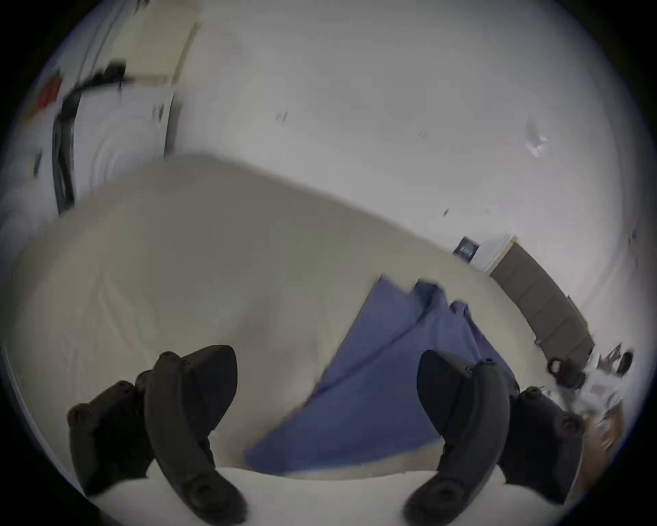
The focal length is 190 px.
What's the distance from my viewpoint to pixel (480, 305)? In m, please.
0.651 meters, roughly.

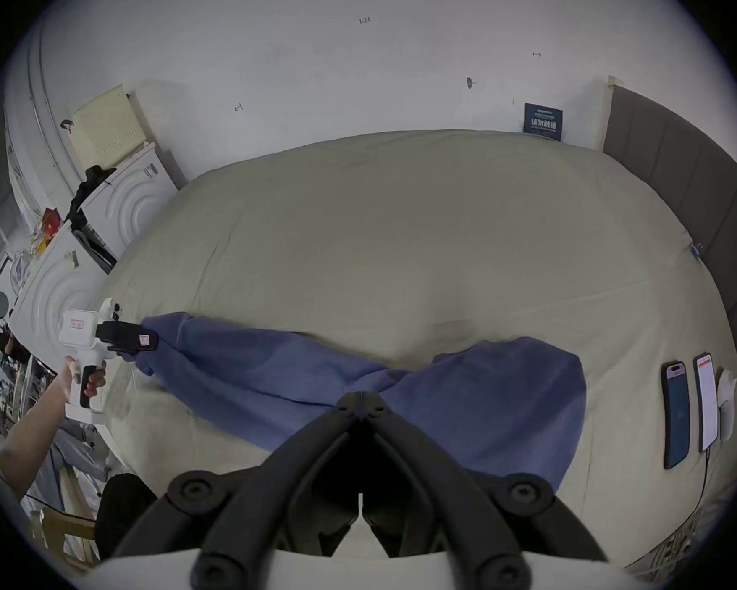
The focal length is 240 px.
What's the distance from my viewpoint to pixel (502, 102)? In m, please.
0.602 meters, roughly.

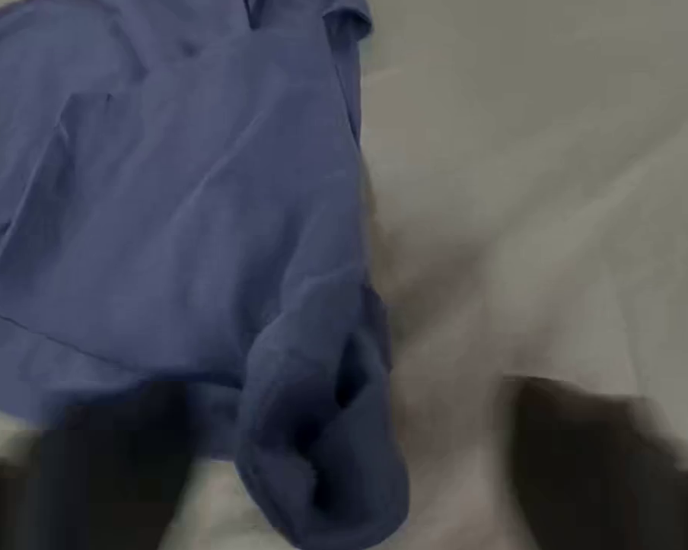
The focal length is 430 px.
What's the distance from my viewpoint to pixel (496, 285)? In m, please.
0.157 meters, roughly.

